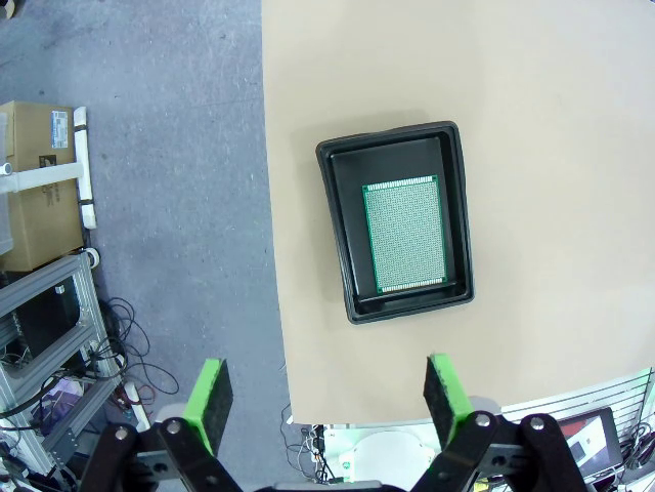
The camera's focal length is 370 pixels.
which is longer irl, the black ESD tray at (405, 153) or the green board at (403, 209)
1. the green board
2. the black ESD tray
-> 2
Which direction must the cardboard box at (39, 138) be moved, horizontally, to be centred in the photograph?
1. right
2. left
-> 1
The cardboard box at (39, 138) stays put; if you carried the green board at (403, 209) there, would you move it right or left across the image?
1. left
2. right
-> 1
